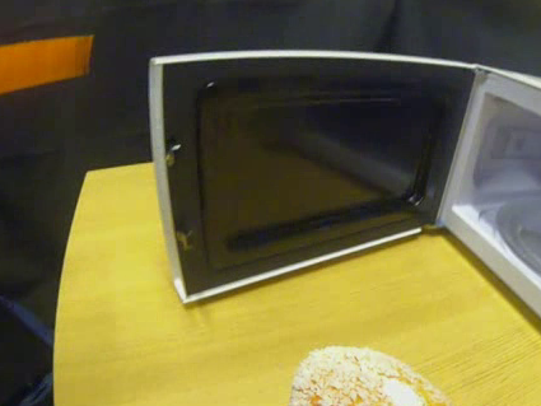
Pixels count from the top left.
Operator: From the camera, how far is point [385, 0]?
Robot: Roughly 957 mm.
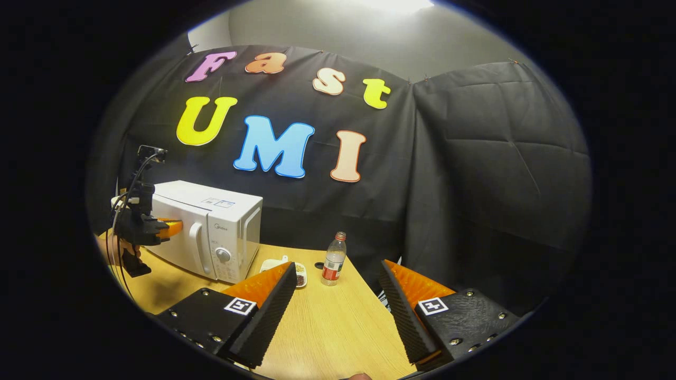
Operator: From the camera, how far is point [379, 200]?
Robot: Roughly 864 mm.
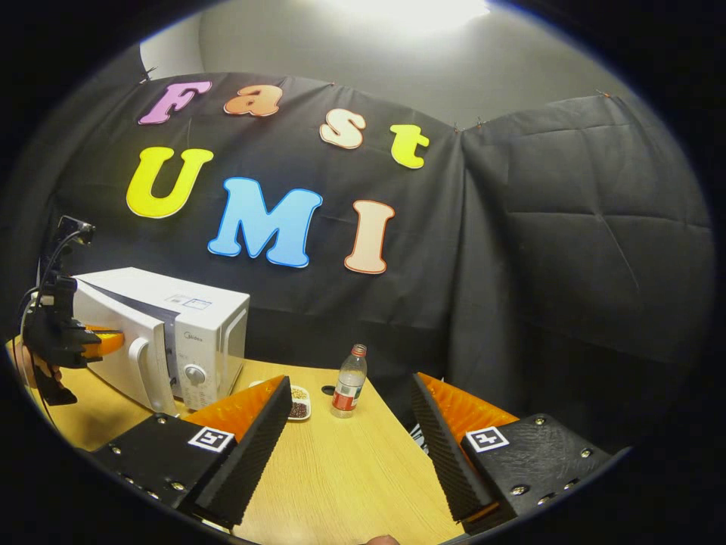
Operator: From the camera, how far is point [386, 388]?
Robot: Roughly 883 mm.
